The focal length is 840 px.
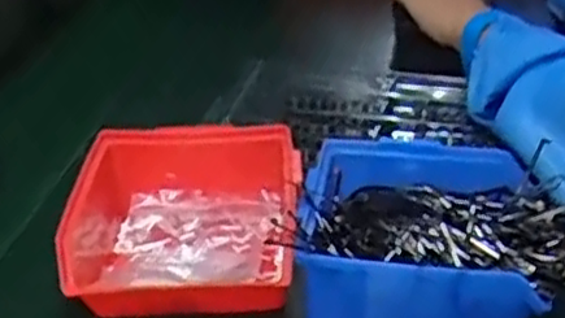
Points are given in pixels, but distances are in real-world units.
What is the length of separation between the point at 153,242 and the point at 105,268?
0.038 metres

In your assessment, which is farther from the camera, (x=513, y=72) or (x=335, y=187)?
(x=513, y=72)

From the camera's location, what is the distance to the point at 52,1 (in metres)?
1.143

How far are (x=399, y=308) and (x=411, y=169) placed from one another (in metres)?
0.118

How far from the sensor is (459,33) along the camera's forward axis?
68.9 centimetres

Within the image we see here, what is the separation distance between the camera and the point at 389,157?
1.696 ft

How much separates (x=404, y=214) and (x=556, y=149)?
4.90 inches

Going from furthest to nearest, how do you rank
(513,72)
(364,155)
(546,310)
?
1. (513,72)
2. (364,155)
3. (546,310)

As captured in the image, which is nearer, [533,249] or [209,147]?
[533,249]

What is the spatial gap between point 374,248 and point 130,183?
0.594 feet

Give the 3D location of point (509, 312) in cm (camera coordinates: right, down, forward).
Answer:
(11.5, 7.8, 41.4)

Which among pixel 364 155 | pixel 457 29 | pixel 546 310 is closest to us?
pixel 546 310

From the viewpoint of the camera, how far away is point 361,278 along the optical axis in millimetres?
423

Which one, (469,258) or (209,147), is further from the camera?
(209,147)

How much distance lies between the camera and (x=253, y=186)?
0.557 m

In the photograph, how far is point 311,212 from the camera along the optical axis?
1.509 feet

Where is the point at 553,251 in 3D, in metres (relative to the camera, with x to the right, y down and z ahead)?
(0.147, 0.050, 0.442)

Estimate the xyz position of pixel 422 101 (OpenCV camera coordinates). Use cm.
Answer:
(11.7, -4.8, 69.7)

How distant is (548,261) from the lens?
0.436 m

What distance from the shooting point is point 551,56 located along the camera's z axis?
58.7 cm

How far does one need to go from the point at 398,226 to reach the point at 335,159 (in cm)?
6.8

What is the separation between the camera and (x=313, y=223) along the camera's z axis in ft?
1.500

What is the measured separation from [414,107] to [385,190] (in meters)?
0.205
